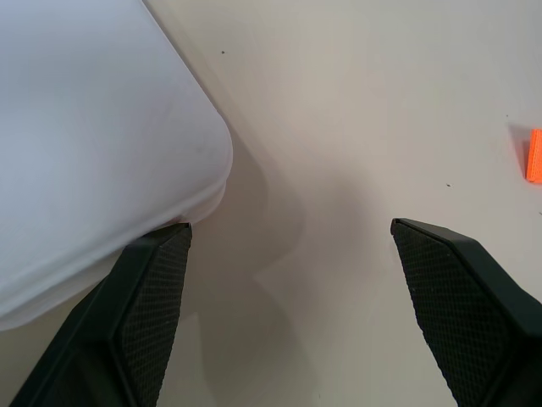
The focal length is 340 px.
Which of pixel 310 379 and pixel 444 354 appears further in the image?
pixel 310 379

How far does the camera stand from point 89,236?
8.1cm

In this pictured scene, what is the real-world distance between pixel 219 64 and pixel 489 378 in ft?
0.432

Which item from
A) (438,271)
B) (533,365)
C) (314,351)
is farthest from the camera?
(314,351)

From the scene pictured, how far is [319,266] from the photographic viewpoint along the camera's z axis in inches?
4.70

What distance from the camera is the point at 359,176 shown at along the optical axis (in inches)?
5.34

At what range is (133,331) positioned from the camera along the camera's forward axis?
0.060 m

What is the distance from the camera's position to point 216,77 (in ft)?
0.439

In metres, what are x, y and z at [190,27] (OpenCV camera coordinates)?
(-0.031, -0.073, 0.138)

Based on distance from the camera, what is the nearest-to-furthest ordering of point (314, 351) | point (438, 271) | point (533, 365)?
1. point (533, 365)
2. point (438, 271)
3. point (314, 351)

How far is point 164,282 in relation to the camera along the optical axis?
7.5cm

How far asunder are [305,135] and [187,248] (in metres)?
0.072

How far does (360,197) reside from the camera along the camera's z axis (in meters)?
0.133

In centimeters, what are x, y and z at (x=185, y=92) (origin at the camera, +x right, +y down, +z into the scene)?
(-2.5, -3.5, 10.5)

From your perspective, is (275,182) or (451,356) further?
(275,182)

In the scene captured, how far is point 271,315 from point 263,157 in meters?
0.058

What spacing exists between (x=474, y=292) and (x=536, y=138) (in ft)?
0.427

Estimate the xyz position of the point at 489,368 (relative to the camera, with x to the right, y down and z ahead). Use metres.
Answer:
(0.041, 0.031, 0.061)

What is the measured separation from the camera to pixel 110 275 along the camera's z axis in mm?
66

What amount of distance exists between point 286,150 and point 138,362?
0.304ft

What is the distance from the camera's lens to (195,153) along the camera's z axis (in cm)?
9.4

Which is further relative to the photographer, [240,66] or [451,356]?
[240,66]
